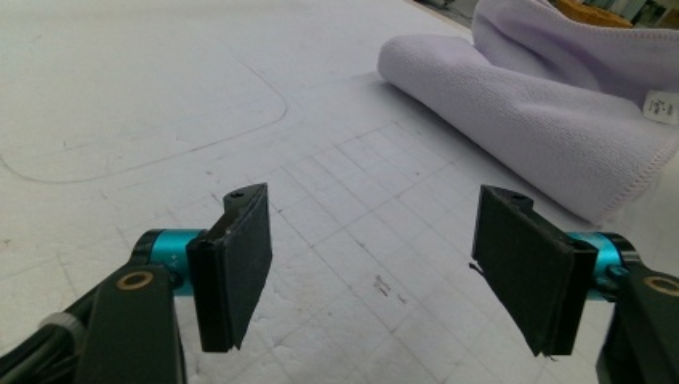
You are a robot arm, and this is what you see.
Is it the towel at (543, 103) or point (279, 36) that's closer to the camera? The towel at (543, 103)
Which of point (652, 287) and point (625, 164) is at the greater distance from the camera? Point (625, 164)
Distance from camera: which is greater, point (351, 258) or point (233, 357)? Point (351, 258)
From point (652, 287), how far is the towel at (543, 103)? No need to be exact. 176 mm
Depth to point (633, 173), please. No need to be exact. 180 mm
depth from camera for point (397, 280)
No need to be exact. 149 mm
